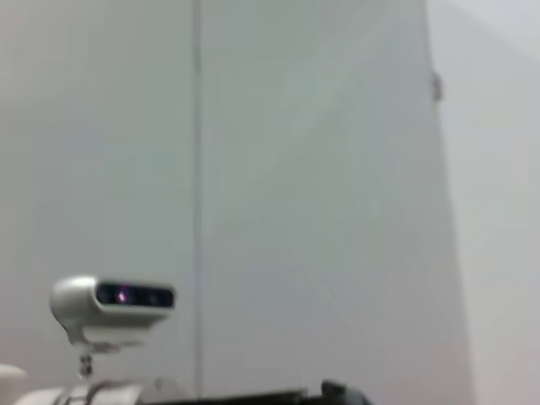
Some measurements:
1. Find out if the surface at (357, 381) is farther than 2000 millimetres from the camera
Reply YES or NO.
NO
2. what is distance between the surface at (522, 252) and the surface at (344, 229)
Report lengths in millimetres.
236 millimetres
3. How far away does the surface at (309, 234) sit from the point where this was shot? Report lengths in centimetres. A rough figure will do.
93 centimetres
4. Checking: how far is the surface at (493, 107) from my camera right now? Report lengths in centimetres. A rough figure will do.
98 centimetres
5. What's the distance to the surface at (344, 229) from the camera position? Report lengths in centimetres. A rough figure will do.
95 centimetres
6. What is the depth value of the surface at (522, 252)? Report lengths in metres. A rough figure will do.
0.90 metres
